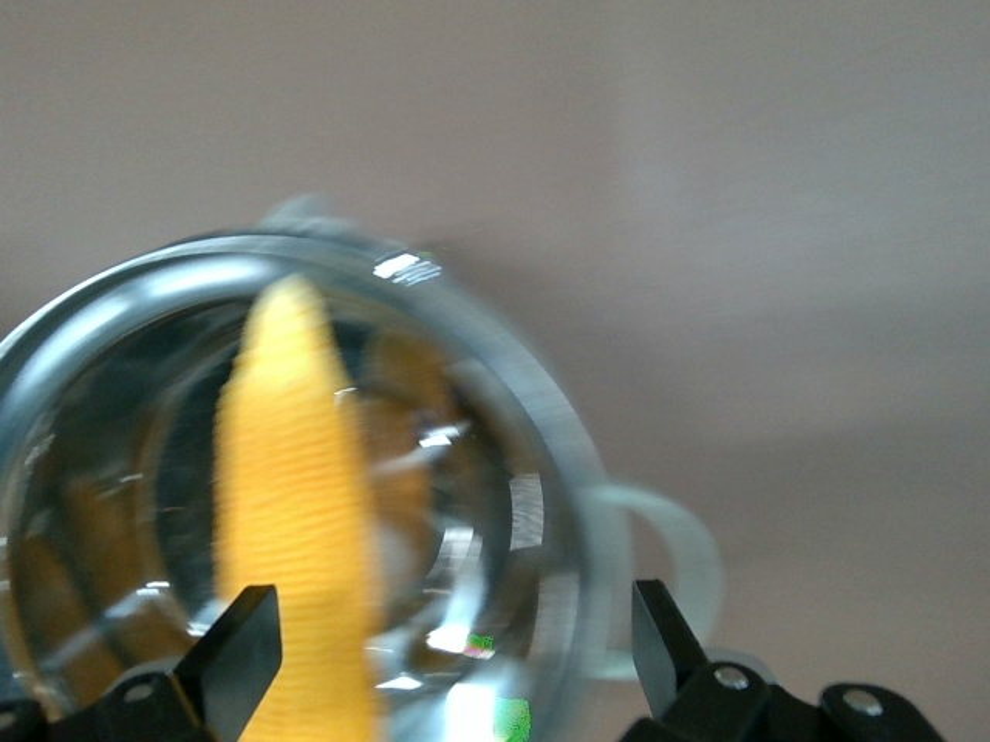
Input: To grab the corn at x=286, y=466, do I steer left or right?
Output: The answer is left.
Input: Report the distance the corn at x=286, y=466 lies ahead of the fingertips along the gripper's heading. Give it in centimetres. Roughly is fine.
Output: About 4 cm along the axis.
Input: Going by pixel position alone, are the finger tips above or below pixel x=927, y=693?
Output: The finger tips appear above pixel x=927, y=693 in the photo.
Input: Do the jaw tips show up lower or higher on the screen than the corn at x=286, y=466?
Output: The jaw tips are lower in the image.
